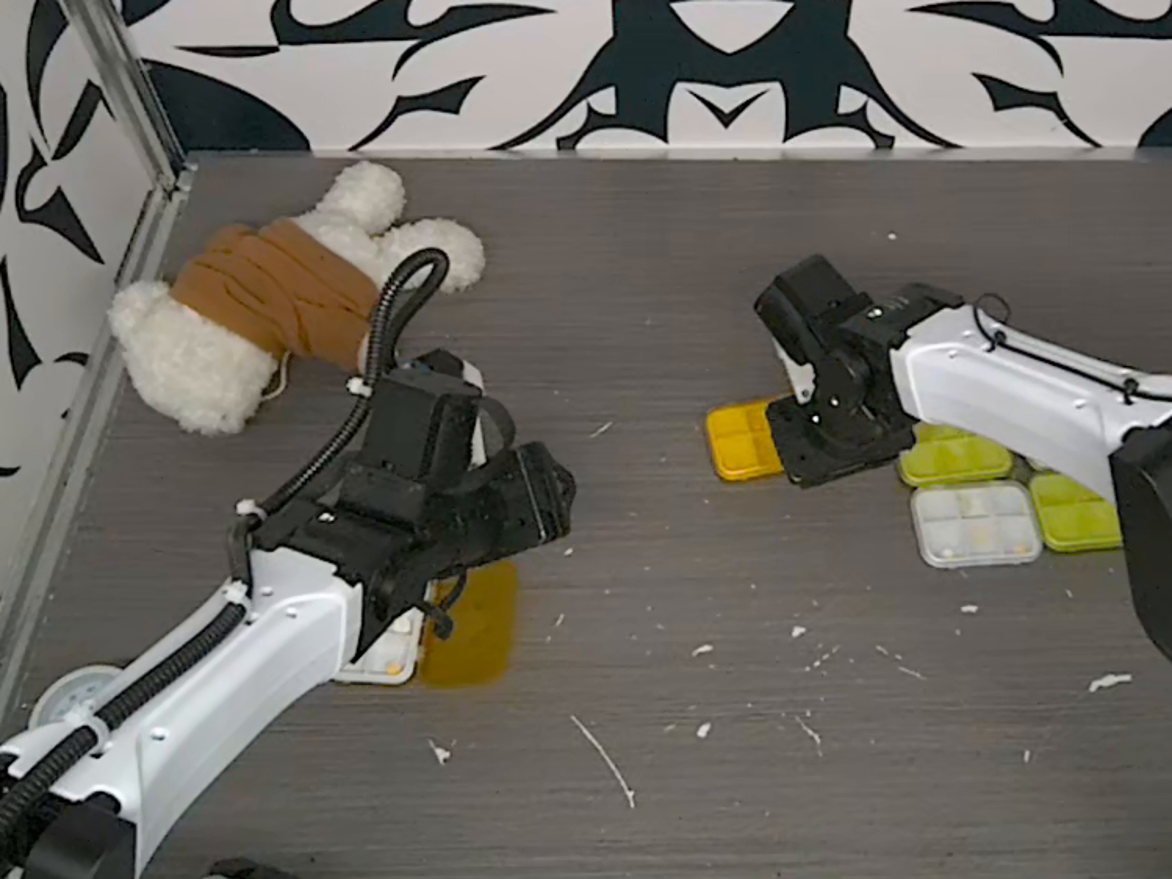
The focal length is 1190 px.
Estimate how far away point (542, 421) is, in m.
1.032
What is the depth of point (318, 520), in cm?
63.6
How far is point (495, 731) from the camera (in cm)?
86.9
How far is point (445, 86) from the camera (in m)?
1.206
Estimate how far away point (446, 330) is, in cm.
109.7
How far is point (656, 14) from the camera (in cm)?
114.3
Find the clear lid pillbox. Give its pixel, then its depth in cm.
(956, 527), 96.1 cm
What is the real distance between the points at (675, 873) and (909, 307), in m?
0.418
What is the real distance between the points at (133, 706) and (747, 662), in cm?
51.7
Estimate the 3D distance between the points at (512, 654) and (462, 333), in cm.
31.9
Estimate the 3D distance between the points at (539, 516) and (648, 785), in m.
0.230
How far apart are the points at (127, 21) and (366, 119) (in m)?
0.241
